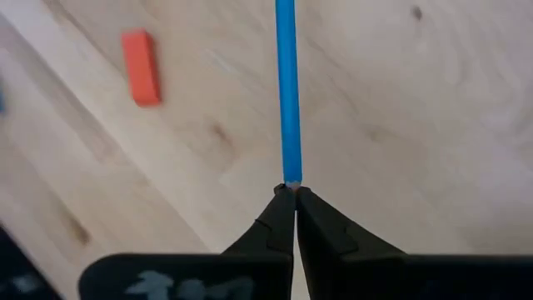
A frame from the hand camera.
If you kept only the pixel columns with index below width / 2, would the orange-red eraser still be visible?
Yes

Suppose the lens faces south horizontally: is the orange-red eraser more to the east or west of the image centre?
East

